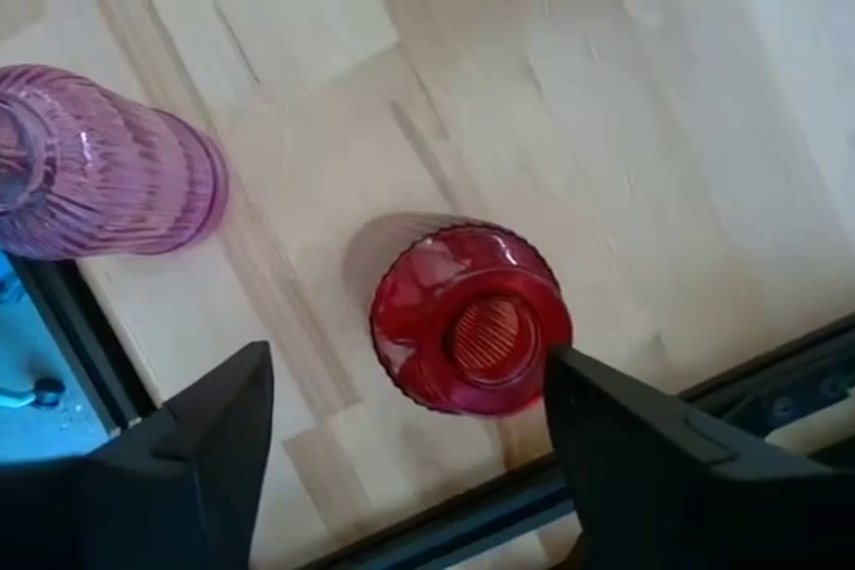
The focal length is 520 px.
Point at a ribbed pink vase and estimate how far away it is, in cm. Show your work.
Location: (75, 173)
Opposite edges: (48, 67), (48, 258)
Size in pixels = 258 - 67 = 191 px
Actual size: about 5.7 cm
Distance from the camera = focal length * actual size / size in pixels = 520 * 5.7 / 191 = 15.5 cm
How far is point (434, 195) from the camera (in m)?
0.243
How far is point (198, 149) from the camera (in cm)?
22.2
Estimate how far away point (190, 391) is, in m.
0.078
